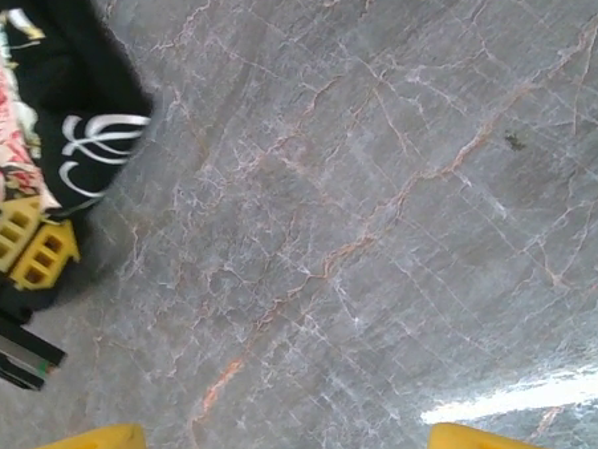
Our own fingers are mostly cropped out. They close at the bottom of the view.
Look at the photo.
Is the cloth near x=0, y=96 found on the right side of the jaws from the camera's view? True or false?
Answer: False
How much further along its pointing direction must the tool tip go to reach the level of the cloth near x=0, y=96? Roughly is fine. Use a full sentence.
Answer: Measured along the approach axis, the fingertips are short of the cloth near x=0, y=96 by 9in.
